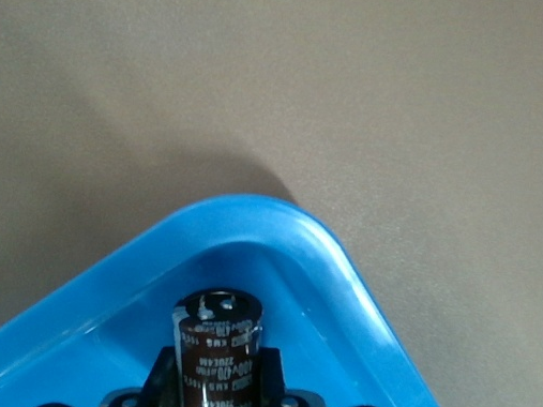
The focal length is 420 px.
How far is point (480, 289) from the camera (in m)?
0.166
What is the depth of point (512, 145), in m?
0.148
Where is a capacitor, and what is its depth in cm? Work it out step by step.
Pixel: (216, 366)
Endpoints: (177, 366), (258, 366)
Size in pixels = 258 − 177 = 81 px
True size ≈ 2.7 cm
Distance from the camera = focal length × true size / size in pixels = 420 × 2.7 / 81 = 14.0 cm
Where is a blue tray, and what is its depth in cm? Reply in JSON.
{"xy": [329, 257], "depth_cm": 12.3}
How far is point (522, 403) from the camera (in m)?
0.186
